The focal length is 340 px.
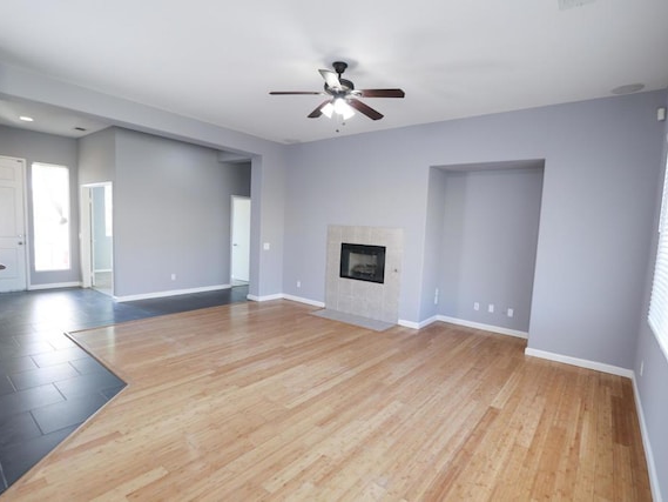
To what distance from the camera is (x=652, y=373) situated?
238cm

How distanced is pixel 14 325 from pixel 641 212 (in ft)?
25.0

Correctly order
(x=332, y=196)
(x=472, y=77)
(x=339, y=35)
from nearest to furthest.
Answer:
(x=339, y=35) < (x=472, y=77) < (x=332, y=196)

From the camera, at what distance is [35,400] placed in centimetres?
286

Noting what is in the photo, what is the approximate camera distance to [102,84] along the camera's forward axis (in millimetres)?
4020

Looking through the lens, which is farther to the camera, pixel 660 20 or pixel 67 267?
pixel 67 267

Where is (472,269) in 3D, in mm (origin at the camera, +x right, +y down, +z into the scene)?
(2139, 289, 5175)

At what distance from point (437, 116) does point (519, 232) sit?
6.48 feet

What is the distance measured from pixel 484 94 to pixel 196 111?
148 inches

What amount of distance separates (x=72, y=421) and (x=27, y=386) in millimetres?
885

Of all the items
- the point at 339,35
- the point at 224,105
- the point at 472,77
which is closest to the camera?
the point at 339,35

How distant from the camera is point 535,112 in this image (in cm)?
401

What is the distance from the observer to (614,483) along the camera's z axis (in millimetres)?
2011

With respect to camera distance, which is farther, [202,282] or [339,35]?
[202,282]

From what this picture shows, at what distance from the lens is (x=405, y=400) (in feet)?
9.74

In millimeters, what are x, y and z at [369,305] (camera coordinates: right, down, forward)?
(596, 893, 5653)

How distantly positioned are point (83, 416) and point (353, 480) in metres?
2.08

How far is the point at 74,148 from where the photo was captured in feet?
23.4

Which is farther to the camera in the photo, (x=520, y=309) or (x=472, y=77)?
(x=520, y=309)

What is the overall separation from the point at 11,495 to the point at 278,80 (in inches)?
148

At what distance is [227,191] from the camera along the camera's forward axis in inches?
297

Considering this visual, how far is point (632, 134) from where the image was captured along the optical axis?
3414 millimetres

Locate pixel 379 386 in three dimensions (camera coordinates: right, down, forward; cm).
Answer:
(44, 127, 322)
